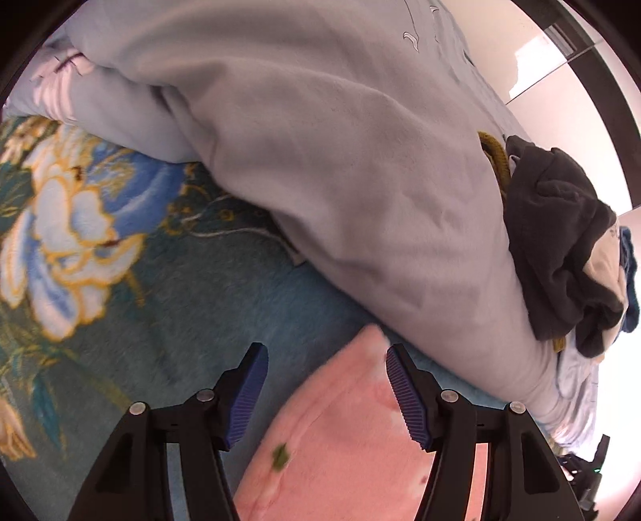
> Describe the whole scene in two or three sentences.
A large, bulky grey bedding item lies across a teal blanket printed with blue, white and yellow flowers. A pink fuzzy cloth lies near the two dark gripper fingers at the bottom, and a dark crumpled cloth sits with other fabrics on the right. Shiny pale panels with a dark band are visible in the upper right.
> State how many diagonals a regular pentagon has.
Five diagonals
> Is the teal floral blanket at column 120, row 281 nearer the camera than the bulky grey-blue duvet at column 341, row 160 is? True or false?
false
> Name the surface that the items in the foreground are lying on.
A teal floral blanket
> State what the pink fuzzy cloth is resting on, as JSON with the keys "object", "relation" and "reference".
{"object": "pink fuzzy cloth", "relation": "on", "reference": "teal floral blanket"}
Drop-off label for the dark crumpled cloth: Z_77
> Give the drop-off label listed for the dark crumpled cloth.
The drop-off label for the dark crumpled cloth is Z_77.
